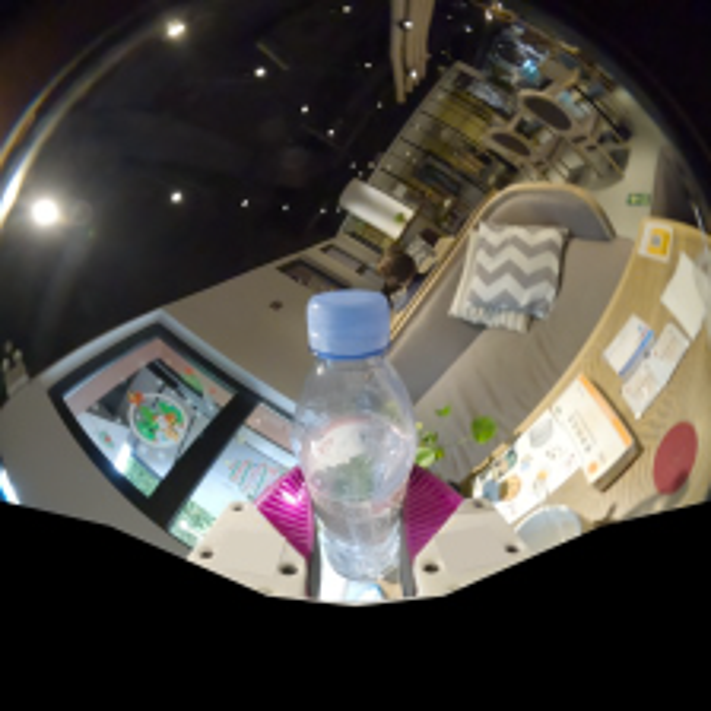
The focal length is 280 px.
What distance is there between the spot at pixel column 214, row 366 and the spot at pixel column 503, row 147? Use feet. Approximately 11.2 ft.
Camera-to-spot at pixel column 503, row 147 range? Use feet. Approximately 6.4 ft.
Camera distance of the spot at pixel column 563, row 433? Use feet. Approximately 1.1 ft.
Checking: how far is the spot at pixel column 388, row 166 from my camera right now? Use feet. Approximately 16.2 ft.
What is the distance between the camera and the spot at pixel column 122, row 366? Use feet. Approximately 4.4 ft.
